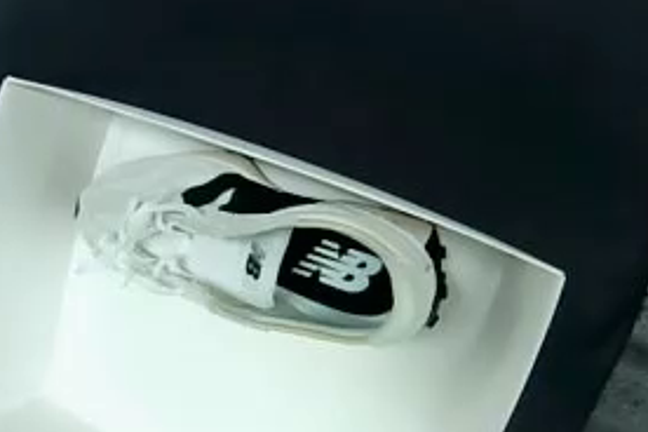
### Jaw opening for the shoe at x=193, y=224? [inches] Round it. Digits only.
3

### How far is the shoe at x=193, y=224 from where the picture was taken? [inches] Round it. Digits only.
12

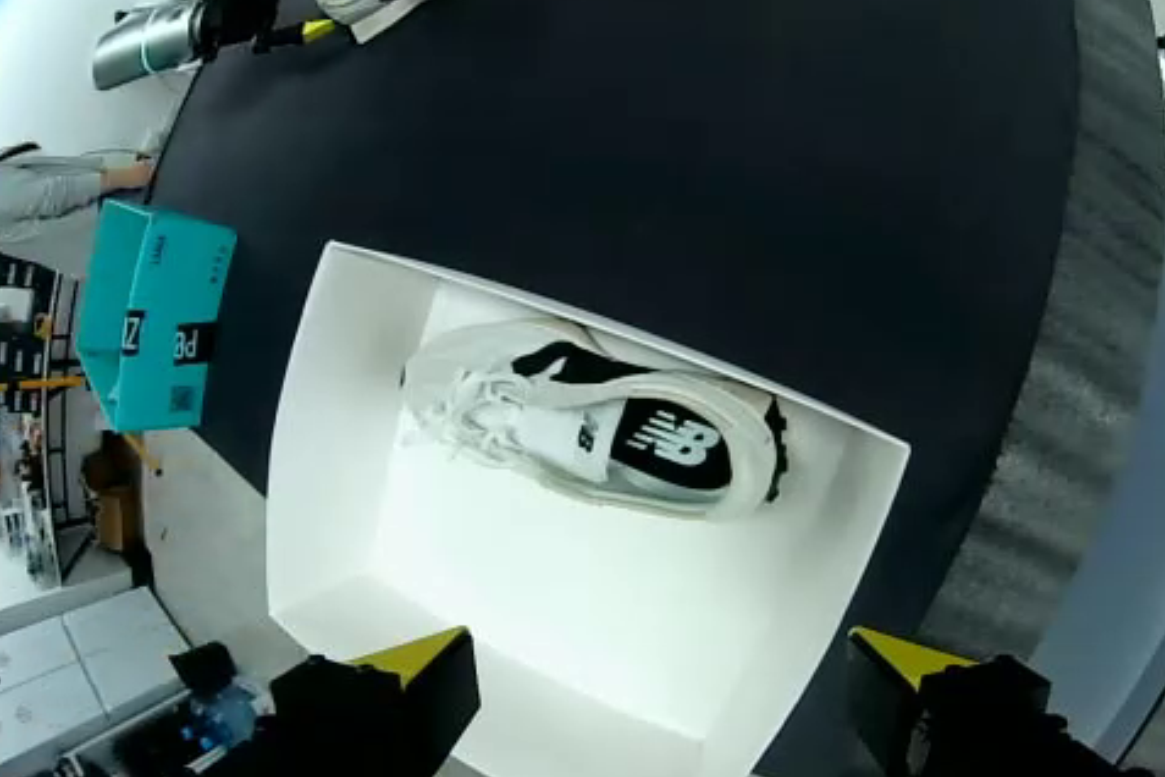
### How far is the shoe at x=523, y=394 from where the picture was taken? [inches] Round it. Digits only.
12

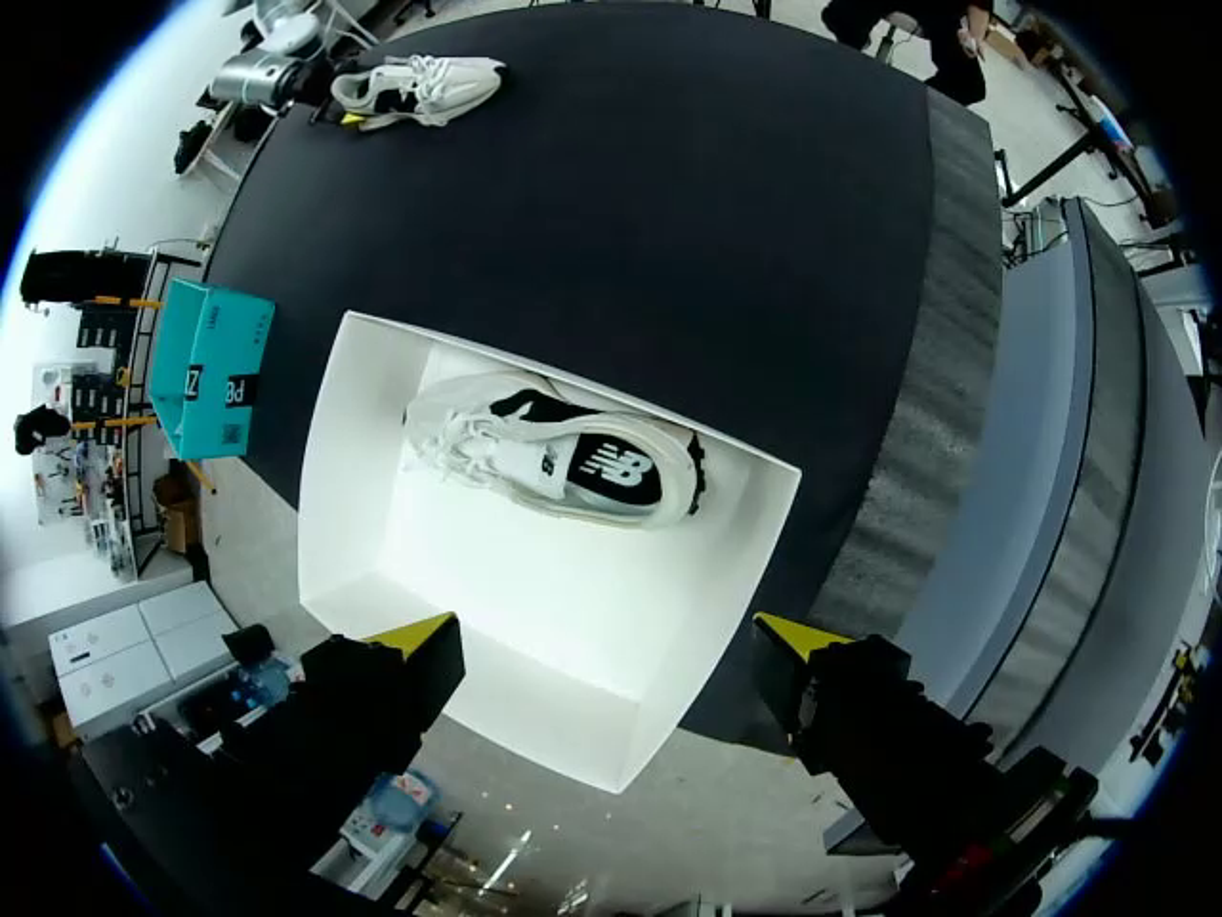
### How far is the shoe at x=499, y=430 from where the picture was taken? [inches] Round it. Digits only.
12

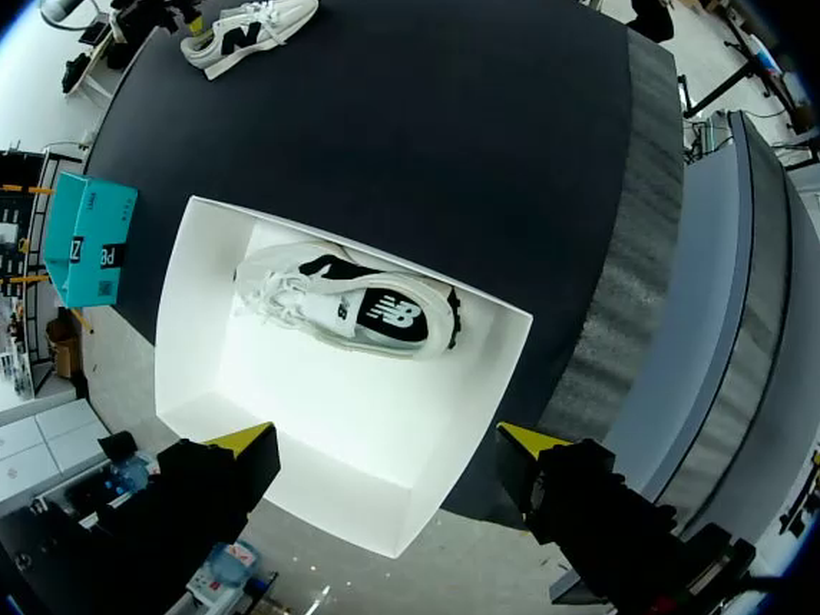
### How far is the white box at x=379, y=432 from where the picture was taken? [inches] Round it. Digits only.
16

